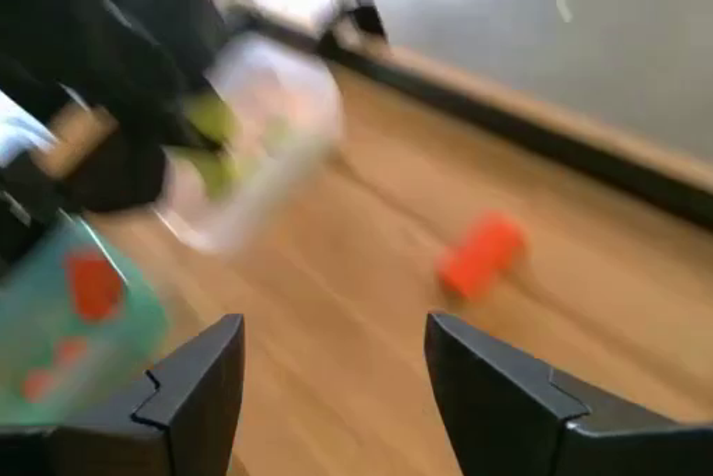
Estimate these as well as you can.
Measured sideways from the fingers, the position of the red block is 0.121 metres right.
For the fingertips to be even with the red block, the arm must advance 0.203 metres.
